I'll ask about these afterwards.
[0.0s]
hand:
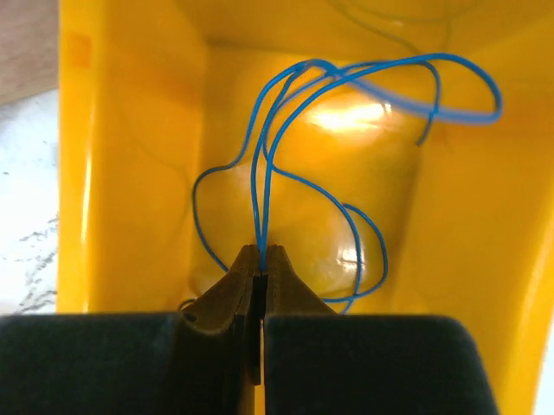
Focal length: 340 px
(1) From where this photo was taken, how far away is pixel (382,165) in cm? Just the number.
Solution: 14.7
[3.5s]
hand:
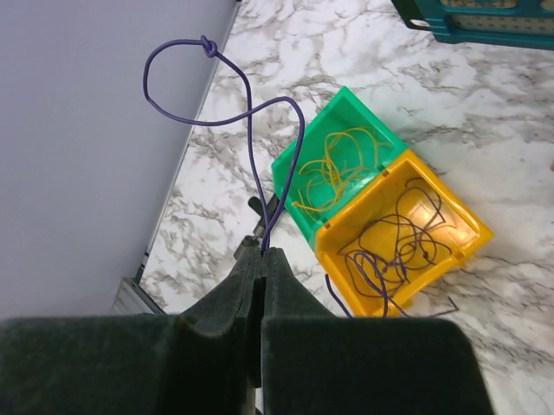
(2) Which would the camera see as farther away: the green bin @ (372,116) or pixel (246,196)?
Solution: pixel (246,196)
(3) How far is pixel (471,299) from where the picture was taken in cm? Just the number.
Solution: 36.9
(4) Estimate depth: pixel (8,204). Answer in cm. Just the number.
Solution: 58.8
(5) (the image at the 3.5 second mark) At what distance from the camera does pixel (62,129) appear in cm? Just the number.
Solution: 60.7
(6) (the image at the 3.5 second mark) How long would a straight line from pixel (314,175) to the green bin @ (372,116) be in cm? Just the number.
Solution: 13.7
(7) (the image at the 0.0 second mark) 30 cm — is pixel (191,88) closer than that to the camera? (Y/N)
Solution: Y.
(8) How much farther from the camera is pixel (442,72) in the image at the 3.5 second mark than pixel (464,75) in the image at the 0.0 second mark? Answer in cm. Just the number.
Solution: 30.8
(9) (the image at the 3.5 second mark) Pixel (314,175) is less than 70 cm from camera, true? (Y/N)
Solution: Y.
